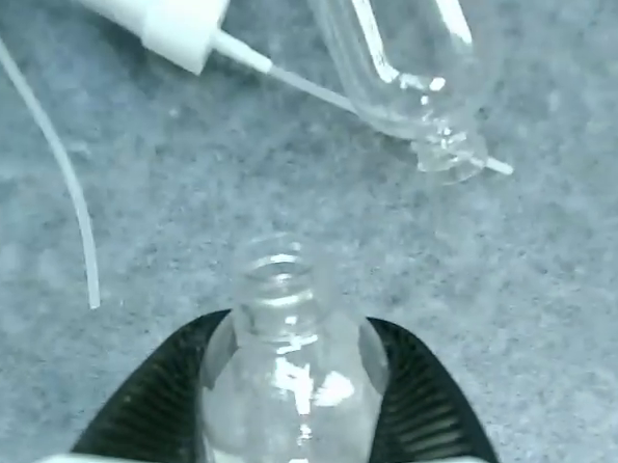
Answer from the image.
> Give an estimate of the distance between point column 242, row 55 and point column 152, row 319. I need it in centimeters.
Measured in 3D, the distance from point column 242, row 55 to point column 152, row 319 is 10.1 centimeters.
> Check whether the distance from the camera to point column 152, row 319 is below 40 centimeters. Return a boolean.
True
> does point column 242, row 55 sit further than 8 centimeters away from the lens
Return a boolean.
True
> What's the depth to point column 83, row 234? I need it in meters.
The z-distance from the camera to point column 83, row 234 is 0.164 meters.
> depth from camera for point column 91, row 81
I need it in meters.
Point column 91, row 81 has a depth from the camera of 0.148 meters.
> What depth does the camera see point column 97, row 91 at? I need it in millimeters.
Measured from the camera, point column 97, row 91 is 149 millimeters away.
